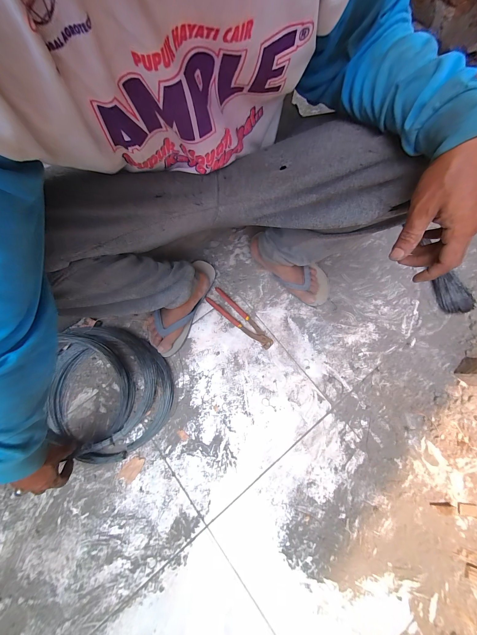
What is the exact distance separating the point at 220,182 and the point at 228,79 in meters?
0.114

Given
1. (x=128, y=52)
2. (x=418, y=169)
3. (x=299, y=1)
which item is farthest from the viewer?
(x=418, y=169)

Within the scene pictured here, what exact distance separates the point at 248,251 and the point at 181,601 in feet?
2.704

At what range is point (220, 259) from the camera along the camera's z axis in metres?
0.688

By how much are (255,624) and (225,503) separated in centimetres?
21.1

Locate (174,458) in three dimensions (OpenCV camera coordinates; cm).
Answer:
(-15.0, 33.1, 54.1)

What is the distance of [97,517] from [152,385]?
0.294 meters

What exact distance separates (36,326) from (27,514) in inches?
20.33

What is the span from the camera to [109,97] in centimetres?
18.8

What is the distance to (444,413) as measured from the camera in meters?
0.584

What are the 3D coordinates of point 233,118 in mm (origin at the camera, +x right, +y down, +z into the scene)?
(-6, -248, 287)

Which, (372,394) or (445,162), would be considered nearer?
(445,162)

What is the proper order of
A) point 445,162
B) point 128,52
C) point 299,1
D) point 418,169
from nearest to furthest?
1. point 128,52
2. point 299,1
3. point 445,162
4. point 418,169

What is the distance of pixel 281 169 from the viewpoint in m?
0.337

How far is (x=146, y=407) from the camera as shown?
0.551 m

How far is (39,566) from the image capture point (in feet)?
1.556

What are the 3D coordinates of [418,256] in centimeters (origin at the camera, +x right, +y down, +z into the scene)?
(23.5, -8.0, 30.2)

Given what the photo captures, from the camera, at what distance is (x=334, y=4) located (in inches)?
8.08

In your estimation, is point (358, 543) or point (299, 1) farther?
point (358, 543)

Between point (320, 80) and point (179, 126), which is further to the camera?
point (320, 80)

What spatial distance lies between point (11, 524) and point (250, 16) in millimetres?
893

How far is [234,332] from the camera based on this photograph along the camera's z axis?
63.0 centimetres

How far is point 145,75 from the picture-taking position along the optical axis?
185 mm
